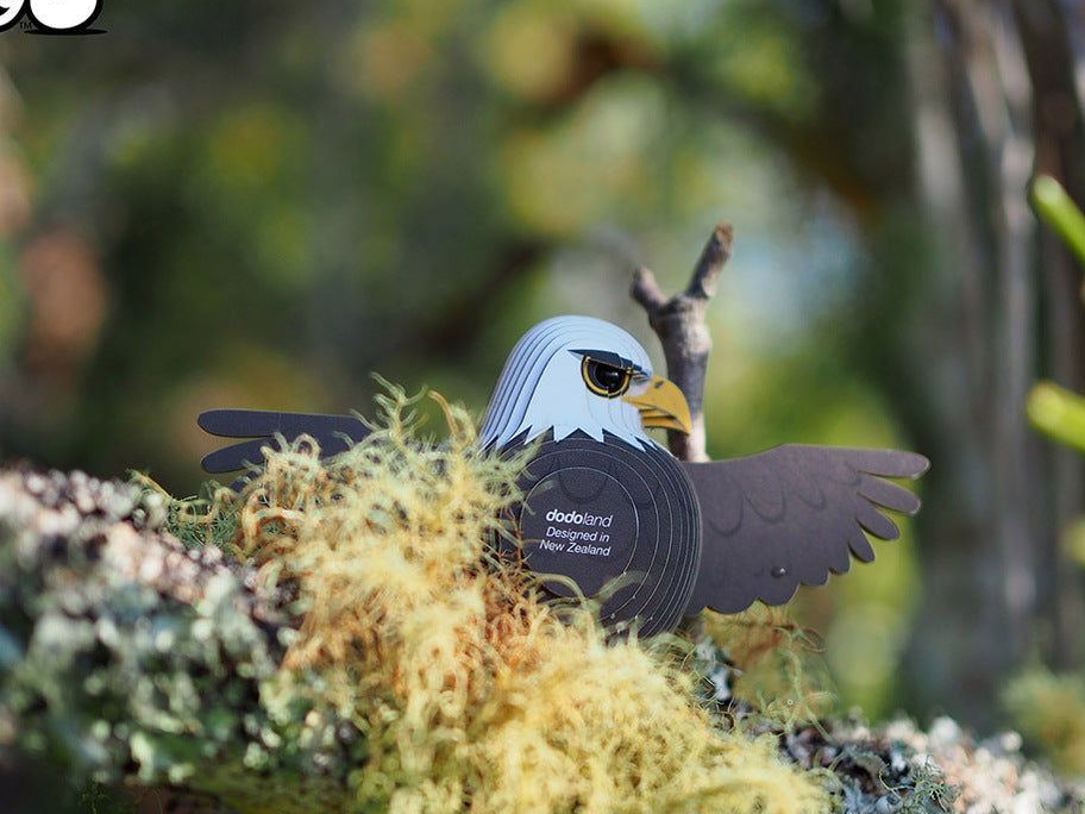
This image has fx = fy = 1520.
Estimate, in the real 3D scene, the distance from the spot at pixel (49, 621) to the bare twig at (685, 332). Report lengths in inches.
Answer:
5 inches.
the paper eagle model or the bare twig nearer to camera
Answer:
The paper eagle model.
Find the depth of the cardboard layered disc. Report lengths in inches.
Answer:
10 inches.
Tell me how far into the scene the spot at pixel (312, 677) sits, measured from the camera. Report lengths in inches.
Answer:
9 inches.
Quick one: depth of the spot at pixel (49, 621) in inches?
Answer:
8 inches.
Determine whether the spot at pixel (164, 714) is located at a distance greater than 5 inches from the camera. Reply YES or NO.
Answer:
YES.
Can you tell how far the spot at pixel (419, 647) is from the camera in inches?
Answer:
9 inches.
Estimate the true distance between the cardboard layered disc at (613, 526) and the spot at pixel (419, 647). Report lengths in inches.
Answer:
2 inches.
